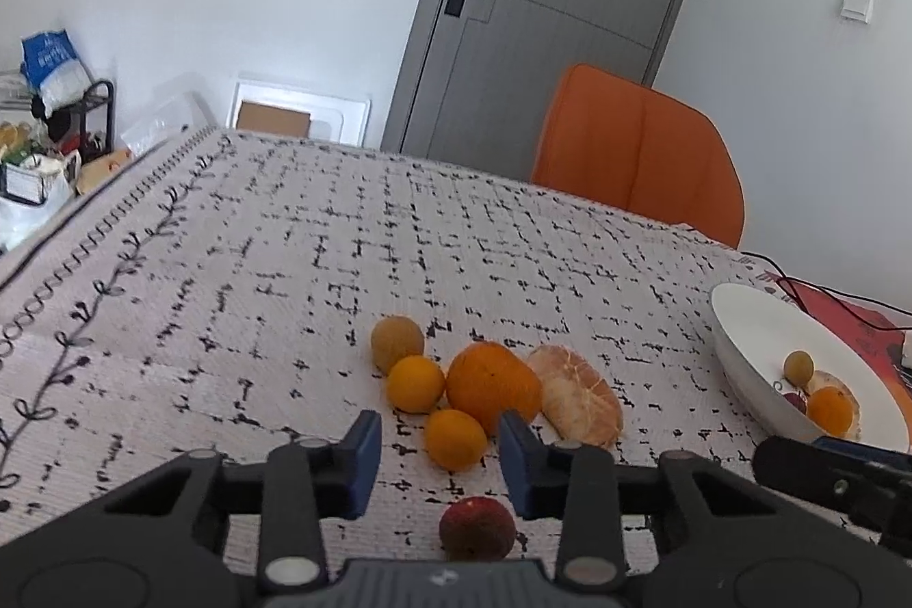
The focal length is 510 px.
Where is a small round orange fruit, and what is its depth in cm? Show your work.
Location: (456, 442)
Edges: (426, 424), (482, 457)
Apparent size = √((482 - 426)² + (457 - 424)²) = 65 px
Real size ≈ 2.5 cm
Depth = focal length × real size / apparent size = 510 × 2.5 / 65 = 19.6 cm
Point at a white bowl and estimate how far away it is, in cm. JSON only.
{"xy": [757, 330], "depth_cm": 36.5}
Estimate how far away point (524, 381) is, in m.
0.210
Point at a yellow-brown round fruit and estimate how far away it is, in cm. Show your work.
Location: (396, 336)
Edges: (372, 355), (418, 326)
Apparent size = √((418 - 372)² + (355 - 326)²) = 54 px
Real size ≈ 2.5 cm
Depth = focal length × real size / apparent size = 510 × 2.5 / 54 = 23.6 cm
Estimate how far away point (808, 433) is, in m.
0.236
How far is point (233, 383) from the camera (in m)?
0.200
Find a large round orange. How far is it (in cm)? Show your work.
Location: (490, 380)
Edges: (455, 358), (532, 419)
Apparent size = √((532 - 455)² + (419 - 358)²) = 98 px
Real size ≈ 4.2 cm
Depth = focal length × real size / apparent size = 510 × 4.2 / 98 = 21.9 cm
